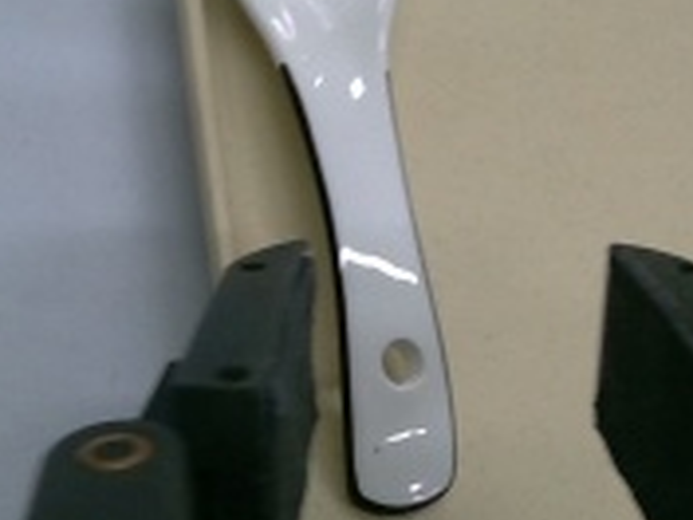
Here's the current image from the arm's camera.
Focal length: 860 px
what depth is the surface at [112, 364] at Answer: 12.1 centimeters
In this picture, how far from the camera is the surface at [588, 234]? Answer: 15.9 centimeters
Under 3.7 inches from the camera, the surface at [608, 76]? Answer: no
